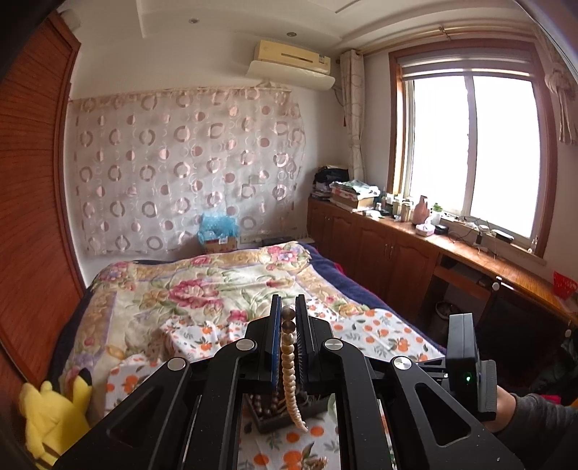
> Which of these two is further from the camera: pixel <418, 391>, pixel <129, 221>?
pixel <129, 221>
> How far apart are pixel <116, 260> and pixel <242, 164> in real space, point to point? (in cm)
153
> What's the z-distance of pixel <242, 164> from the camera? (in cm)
195
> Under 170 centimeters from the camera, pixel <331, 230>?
No
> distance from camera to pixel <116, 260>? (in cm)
164
